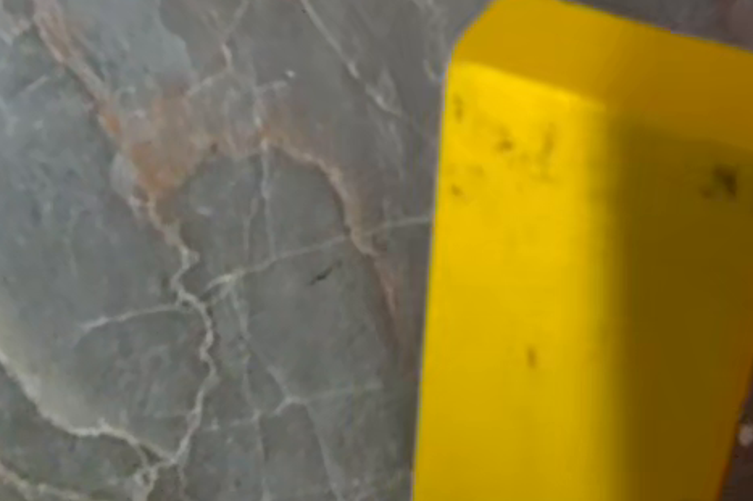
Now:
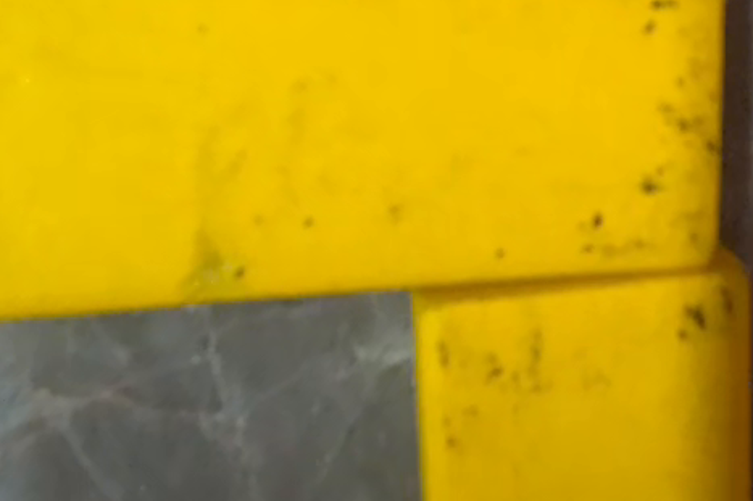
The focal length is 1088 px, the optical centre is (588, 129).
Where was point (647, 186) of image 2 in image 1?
out of view
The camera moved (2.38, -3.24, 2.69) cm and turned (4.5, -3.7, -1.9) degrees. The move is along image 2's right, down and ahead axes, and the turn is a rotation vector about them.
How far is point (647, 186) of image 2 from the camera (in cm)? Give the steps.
Same point in image 1: out of view, so can't triangulate
Depth by eye ≈ 9.6 cm
